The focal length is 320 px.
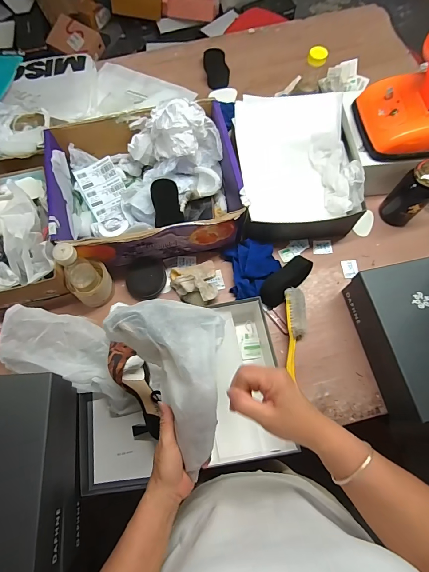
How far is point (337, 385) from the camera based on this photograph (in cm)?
68.1

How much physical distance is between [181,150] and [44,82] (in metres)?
0.563

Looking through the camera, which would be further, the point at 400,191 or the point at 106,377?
the point at 400,191

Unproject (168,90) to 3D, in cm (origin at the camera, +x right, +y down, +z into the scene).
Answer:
(-14.1, -56.5, 98.8)

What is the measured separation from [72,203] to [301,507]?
74.6cm

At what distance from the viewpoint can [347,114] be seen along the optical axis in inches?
31.79

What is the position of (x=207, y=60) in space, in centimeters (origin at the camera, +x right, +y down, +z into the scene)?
(-2.6, -65.7, 101.7)

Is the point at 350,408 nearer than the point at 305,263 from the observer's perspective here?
Yes

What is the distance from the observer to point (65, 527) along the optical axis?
1.566 feet

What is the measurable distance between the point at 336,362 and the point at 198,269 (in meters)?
0.371

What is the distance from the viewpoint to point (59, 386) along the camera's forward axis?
1.634 feet

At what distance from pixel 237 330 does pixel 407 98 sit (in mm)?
589

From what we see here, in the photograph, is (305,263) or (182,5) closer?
(305,263)

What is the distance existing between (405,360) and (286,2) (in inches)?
92.72

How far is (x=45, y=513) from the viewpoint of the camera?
0.412 meters

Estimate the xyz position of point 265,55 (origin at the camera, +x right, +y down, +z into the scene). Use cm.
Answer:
(14.5, -67.2, 103.5)

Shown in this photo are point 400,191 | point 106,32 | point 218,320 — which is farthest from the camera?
point 106,32

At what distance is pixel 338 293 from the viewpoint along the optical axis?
763 mm

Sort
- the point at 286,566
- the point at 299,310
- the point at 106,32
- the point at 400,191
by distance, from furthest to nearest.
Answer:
the point at 106,32
the point at 400,191
the point at 299,310
the point at 286,566

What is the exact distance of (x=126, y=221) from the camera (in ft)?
2.456

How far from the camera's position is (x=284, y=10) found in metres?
2.111

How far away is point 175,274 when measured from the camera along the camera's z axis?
2.439 ft

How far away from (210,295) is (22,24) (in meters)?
2.282
